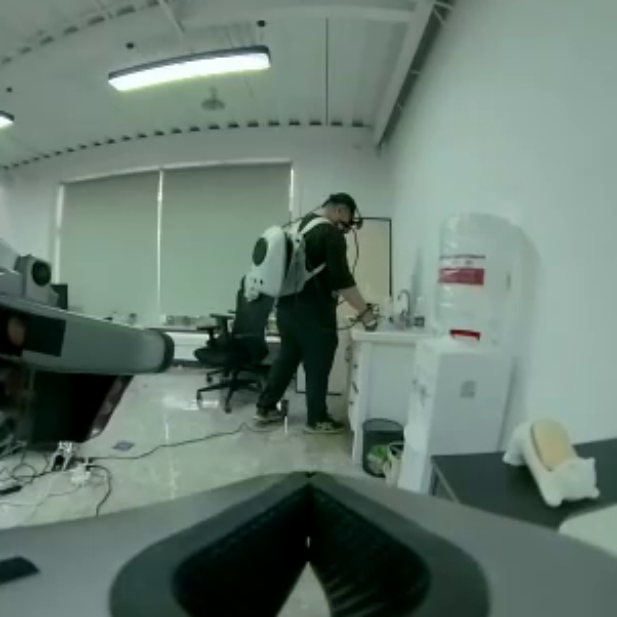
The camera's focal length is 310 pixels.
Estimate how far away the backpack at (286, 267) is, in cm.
188.7
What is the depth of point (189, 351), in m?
3.330
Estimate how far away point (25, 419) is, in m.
0.147
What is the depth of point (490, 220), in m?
0.904
